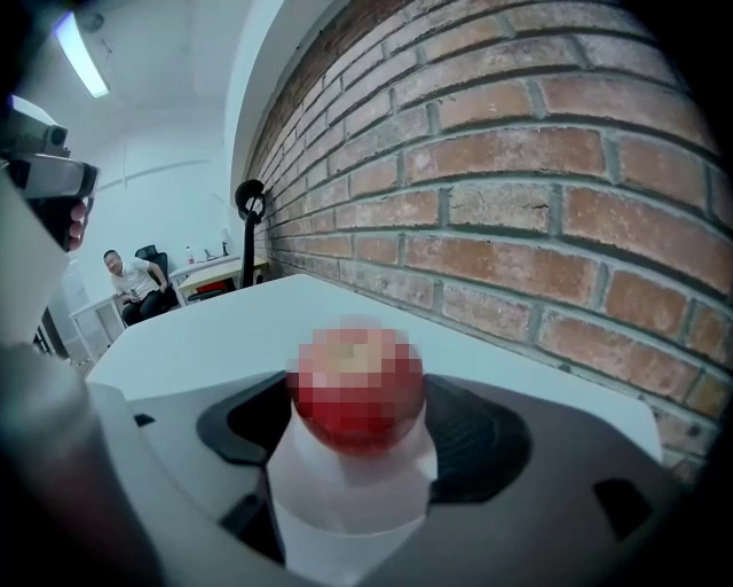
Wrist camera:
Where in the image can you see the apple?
column 356, row 384
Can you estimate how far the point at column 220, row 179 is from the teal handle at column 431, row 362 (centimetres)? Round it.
No teal handle in view.
